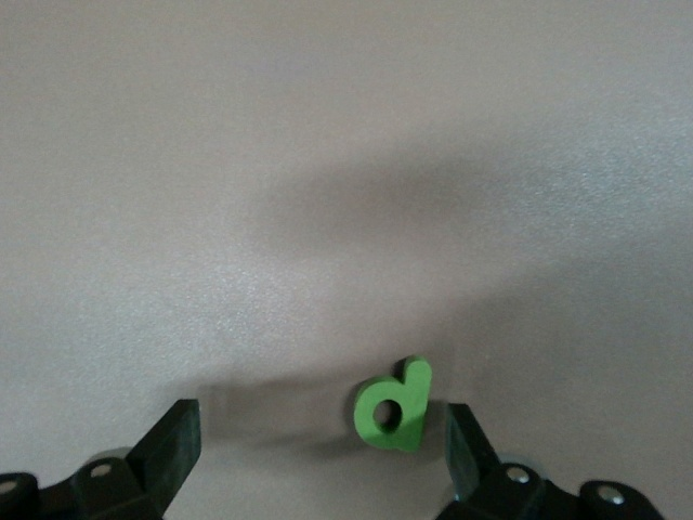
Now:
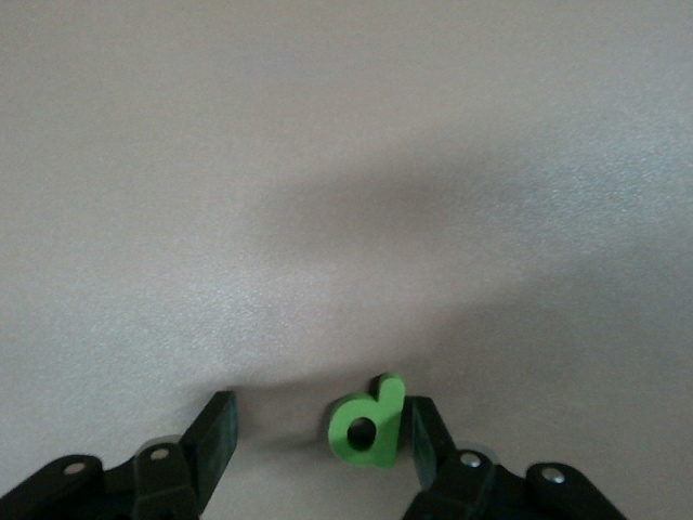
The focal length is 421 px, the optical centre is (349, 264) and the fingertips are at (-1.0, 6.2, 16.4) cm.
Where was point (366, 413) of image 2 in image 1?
[392, 395]
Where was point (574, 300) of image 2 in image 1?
[601, 284]
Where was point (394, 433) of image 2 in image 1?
[420, 415]
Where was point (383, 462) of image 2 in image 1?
[409, 444]
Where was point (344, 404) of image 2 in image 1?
[370, 387]
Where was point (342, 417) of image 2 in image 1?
[368, 400]
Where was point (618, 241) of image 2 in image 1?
[648, 225]
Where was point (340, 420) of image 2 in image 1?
[365, 403]
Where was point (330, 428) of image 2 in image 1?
[356, 410]
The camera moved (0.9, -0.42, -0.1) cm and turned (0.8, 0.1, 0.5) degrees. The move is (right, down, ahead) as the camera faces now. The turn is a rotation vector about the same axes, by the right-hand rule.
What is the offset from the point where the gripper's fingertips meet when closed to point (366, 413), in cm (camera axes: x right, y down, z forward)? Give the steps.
Match in image 1: (392, 395)
Lens distortion: small
Corrected for the turn = (392, 395) rotated by (-0.8, -0.1, -0.5) degrees = (393, 401)
Disparity in x = 393 - 366 = 27 px
Pixels from centre = 393 - 349 = 44 px
Depth = (focal length × move right - pixels from centre × move ahead) / disparity = (421 × 0.9 - 44 × (-0.1)) / 27 = (378.9 - (-4.4)) / 27 = 383.3 / 27 = 14.2 cm
Right of the camera = (x - centre x) × depth / focal length = (366 - 349) × 14.2 / 421 = 0.6 cm
Down from the camera = (y - centre y) × depth / focal length = (413 - 264) × 14.2 / 421 = 5.0 cm
From the fingertips = (right, down, depth) - fingertips = (0.6, 5.0, 14.2) - (-1.0, 6.2, 16.4) = (1.6, -1.2, -2.2) cm
Would the fingertips close on that exact spot? maybe
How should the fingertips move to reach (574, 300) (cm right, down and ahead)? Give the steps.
Match in image 1: (601, 284)
Lens distortion: small
Corrected for the turn = (601, 284) rotated by (-0.8, -0.1, -0.5) degrees = (600, 288)
Disparity in x = 600 - 574 = 26 px
Pixels from centre = 600 - 349 = 251 px
Depth = (focal length × move right - pixels from centre × move ahead) / disparity = (421 × 0.9 - 251 × (-0.1)) / 26 = (378.9 - (-25.1)) / 26 = 404 / 26 = 15.5 cm
Right of the camera = (x - centre x) × depth / focal length = (574 - 349) × 15.5 / 421 = 8.3 cm
Down from the camera = (y - centre y) × depth / focal length = (300 - 264) × 15.5 / 421 = 1.3 cm
From the fingertips = (right, down, depth) - fingertips = (8.3, 1.3, 15.5) - (-1.0, 6.2, 16.4) = (9.3, -4.9, -0.9) cm
Would the fingertips close on that exact spot? no
